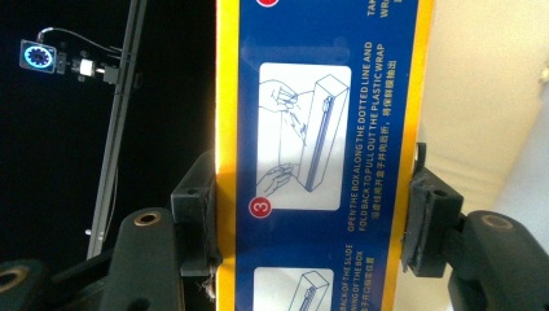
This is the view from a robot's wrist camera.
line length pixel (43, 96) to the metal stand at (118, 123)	196 millimeters
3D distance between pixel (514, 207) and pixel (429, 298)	106 millimeters
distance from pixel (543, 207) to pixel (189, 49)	908 millimeters
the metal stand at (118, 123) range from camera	837 millimeters
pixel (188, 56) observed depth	896 millimeters
